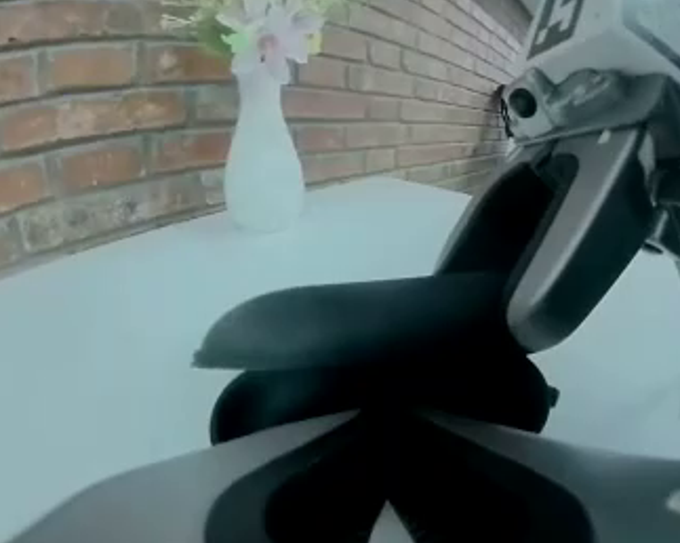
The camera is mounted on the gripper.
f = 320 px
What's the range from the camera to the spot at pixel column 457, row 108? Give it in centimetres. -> 88.9
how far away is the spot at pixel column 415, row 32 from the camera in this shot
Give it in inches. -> 25.1
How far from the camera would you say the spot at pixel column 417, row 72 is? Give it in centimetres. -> 69.6
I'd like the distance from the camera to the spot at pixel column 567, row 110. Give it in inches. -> 4.6
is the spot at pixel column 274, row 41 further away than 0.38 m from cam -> No.
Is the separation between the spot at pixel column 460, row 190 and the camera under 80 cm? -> No.
